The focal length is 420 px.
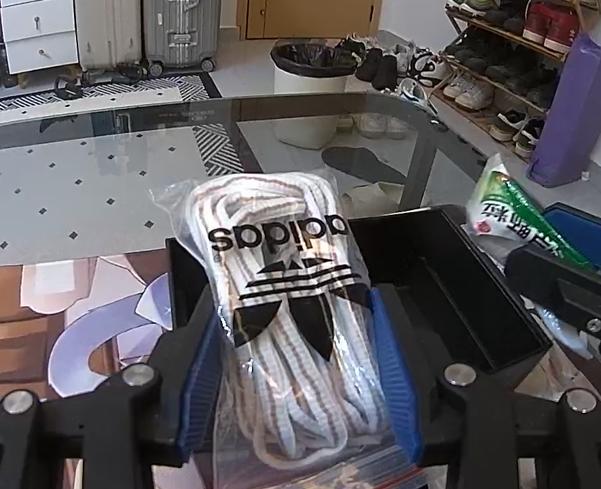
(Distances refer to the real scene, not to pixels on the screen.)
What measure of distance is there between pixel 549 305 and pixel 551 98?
150.6cm

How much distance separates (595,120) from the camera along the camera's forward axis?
1.167m

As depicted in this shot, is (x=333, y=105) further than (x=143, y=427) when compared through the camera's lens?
Yes

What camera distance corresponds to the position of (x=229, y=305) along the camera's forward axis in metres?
0.110

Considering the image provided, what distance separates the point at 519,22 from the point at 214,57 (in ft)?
4.436

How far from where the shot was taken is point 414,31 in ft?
6.957

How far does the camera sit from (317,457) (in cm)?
10.4

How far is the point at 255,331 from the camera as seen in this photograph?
0.355ft

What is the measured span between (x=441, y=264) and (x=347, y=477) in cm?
18.2

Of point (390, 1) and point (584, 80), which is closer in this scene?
point (584, 80)

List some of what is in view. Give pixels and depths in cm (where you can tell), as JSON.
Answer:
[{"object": "sachet", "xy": [515, 222], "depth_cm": 12.8}, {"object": "printed mat", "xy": [32, 334], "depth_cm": 23.0}, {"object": "glass counter", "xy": [66, 171]}, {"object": "clear zip bag", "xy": [287, 320]}, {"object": "open black box", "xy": [467, 286], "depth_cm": 23.7}]

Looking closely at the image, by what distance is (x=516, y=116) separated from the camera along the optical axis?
145.9 cm

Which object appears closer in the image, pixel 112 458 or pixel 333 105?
pixel 112 458

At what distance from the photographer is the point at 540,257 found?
4.75 inches

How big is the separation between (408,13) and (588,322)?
2.492 metres

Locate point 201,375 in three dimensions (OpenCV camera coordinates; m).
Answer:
(-0.022, 0.029, 0.088)

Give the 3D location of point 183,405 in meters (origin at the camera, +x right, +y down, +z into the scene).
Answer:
(-0.023, 0.033, 0.077)

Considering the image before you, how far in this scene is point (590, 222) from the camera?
0.450ft
